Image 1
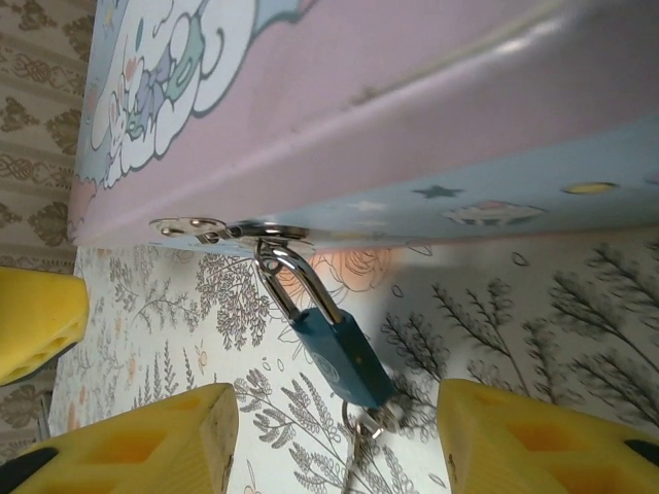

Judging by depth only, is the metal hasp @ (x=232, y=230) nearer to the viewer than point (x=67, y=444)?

No.

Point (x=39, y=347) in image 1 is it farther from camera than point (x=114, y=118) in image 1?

Yes.

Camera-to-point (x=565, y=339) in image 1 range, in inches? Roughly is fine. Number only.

3

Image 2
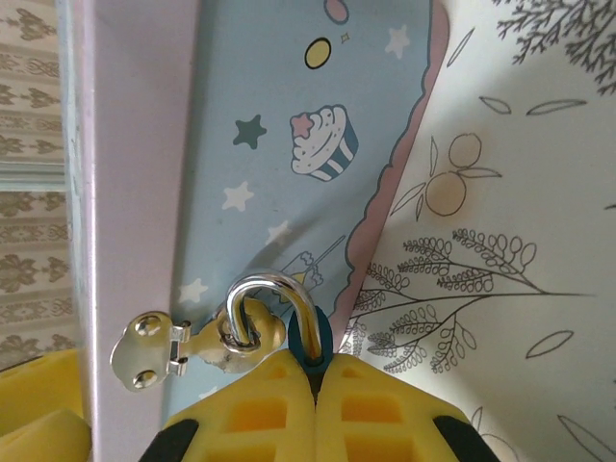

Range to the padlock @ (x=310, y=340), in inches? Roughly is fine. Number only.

4

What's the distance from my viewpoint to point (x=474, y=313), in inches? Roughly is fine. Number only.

3

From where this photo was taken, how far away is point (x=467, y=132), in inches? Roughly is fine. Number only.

3

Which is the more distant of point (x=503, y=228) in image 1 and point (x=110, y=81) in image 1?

point (x=110, y=81) in image 1

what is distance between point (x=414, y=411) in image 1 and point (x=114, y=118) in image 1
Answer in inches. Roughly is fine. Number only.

4

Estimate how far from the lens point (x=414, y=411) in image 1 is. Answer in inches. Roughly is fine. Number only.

4

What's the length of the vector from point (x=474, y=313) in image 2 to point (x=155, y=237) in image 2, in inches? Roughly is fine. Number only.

3

